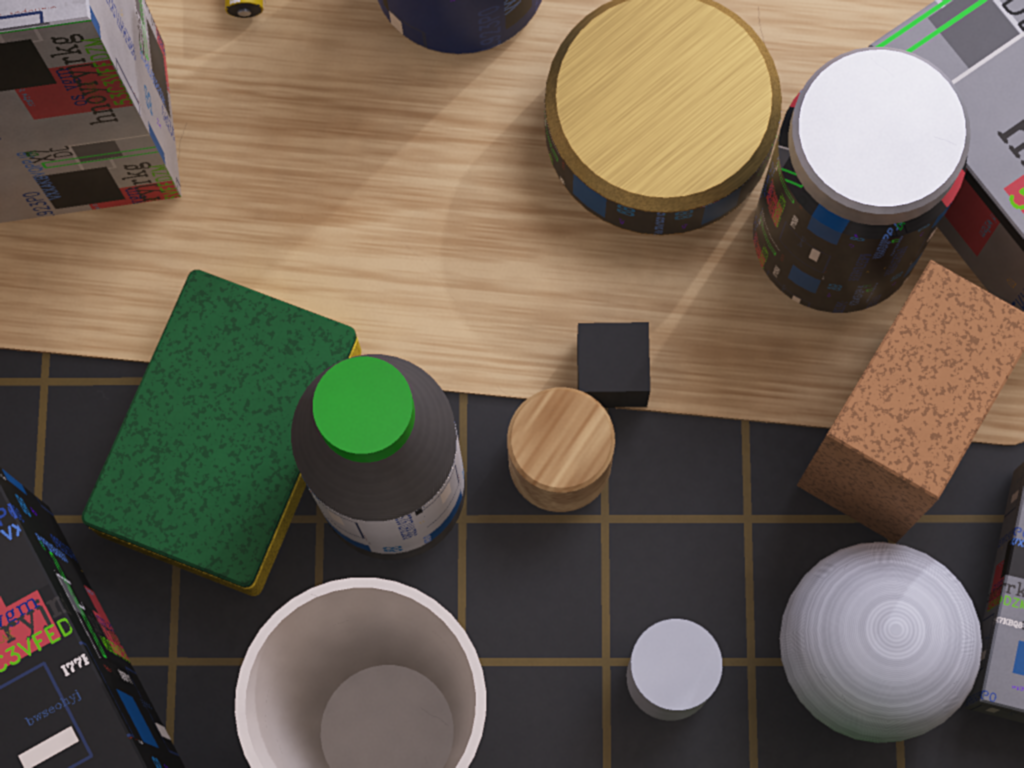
So how far away from us is the jar at (860, 178) in this picture?
=> 26.2 inches or so.
Tell me if the ball at (880, 642) is beyond 60 inches from the camera.
=> No.
Where along the depth axis is the can at (661, 113), counting from the camera?
=> 29.7 inches from the camera.
